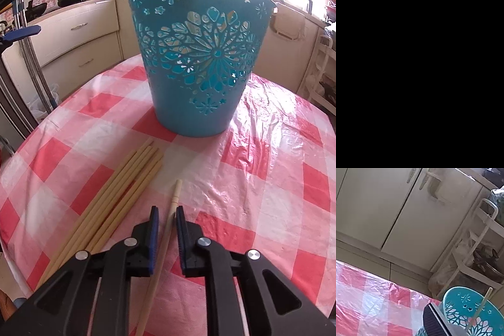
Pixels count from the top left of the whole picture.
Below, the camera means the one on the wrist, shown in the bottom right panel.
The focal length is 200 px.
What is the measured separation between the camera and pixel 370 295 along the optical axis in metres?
0.40

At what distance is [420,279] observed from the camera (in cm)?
139.6

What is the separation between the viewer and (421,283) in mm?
1361

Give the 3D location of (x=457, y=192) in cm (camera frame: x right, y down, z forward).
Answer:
(21.4, -30.9, 101.1)

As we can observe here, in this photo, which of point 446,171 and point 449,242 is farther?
point 449,242

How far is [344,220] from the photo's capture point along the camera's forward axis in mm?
1133

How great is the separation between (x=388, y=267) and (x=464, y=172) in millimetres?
774

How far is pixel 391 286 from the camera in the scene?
1.513 feet

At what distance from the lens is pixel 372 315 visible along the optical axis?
0.36 m

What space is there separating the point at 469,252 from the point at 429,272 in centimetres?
38.7

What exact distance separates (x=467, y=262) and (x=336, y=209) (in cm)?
85.4

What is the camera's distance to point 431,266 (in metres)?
1.37

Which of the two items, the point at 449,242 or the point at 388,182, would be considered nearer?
the point at 388,182

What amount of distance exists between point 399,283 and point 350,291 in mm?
871

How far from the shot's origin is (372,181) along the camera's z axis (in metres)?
1.03

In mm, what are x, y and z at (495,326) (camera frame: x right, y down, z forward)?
(130, 115, 287)

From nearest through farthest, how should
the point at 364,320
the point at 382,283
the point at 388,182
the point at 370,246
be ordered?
the point at 364,320
the point at 382,283
the point at 388,182
the point at 370,246

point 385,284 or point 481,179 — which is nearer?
point 385,284

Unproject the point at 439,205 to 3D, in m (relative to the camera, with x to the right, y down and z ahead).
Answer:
(0.125, -0.272, 1.167)

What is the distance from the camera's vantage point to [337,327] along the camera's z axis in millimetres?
292

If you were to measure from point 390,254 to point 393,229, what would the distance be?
0.18 meters

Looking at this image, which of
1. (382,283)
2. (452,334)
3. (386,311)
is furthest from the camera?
(382,283)

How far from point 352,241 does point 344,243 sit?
0.229ft
